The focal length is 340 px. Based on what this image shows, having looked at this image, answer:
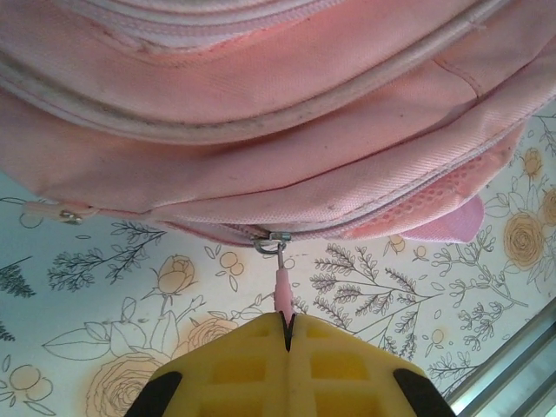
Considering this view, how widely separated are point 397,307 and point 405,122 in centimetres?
12.2

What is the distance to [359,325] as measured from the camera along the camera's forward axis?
0.630 ft

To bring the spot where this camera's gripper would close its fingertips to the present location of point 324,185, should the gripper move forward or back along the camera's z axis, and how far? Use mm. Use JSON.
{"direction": "forward", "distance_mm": 22}

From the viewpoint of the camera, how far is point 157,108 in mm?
105

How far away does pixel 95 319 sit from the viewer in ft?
0.491

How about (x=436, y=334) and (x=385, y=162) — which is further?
(x=436, y=334)

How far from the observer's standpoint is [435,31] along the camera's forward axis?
0.113 m

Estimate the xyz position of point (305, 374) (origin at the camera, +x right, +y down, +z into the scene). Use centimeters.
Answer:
(0.5, 3.1, 6.3)

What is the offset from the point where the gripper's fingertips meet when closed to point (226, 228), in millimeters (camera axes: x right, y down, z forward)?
(-21, -28, 24)

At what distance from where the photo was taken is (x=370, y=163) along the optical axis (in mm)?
118

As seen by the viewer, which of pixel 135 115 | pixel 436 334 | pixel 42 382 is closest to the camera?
pixel 135 115

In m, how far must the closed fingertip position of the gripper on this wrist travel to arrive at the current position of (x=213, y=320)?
0.083

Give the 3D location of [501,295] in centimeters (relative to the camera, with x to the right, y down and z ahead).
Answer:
(15.0, 5.9, 22.8)

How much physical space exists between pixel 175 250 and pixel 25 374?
0.256ft

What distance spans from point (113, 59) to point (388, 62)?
0.087 meters

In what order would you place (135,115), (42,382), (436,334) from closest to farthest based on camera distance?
(135,115) < (42,382) < (436,334)

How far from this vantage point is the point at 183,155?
116 mm

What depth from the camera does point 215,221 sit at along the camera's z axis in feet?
0.369

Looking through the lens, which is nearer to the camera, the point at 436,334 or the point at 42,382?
the point at 42,382

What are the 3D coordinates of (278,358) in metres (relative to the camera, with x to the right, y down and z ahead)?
(-0.001, 0.030, 0.068)

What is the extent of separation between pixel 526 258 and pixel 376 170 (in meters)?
0.191

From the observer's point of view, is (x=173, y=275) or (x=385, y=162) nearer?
(x=385, y=162)

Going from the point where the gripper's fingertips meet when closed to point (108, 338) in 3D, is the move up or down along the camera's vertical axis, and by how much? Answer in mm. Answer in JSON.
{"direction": "down", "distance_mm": 24}

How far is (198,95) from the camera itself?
0.107 m

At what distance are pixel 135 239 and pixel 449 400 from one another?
0.690 feet

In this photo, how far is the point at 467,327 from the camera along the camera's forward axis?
21.7cm

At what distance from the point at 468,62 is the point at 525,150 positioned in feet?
0.511
